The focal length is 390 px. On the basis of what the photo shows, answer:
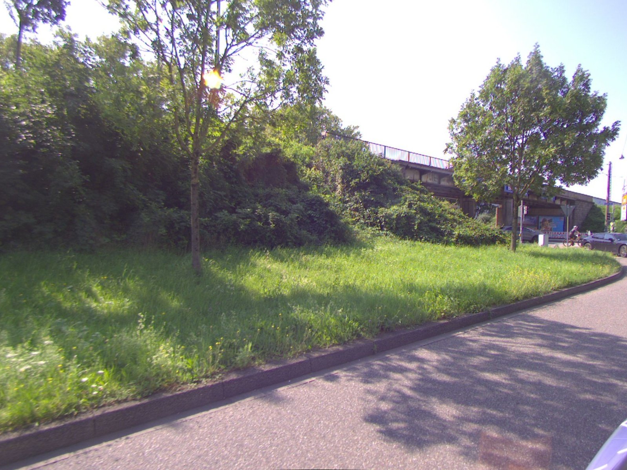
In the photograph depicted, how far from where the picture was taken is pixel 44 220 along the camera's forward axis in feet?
29.2

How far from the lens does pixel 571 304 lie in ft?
25.8

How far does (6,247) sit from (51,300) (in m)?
3.60

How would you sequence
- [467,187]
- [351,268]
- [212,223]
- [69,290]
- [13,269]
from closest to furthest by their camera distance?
[69,290] < [13,269] < [351,268] < [212,223] < [467,187]

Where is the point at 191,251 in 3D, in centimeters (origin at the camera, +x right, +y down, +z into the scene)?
(-306, 40, 979)

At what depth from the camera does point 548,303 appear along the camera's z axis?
7.94 metres

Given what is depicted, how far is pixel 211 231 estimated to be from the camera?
435 inches

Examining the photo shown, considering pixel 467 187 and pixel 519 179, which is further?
pixel 467 187

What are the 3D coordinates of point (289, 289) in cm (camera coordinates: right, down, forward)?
(-45, 97, 723)

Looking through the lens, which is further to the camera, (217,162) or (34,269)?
(217,162)

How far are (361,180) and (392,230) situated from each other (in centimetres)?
307

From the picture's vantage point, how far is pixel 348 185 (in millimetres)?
19693

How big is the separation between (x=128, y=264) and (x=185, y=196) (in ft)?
12.4

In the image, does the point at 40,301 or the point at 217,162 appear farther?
the point at 217,162

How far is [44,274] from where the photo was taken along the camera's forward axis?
266 inches

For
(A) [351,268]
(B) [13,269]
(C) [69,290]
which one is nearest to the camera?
(C) [69,290]

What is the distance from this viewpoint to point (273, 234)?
11599 mm

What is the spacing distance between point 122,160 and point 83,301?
5.35 m

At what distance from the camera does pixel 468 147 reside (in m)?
18.3

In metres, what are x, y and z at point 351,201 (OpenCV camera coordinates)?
(1.91, -1.63, 19.30)

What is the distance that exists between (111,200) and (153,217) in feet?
3.36

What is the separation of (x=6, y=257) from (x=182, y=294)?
3.49 m

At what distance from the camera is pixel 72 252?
26.5 feet
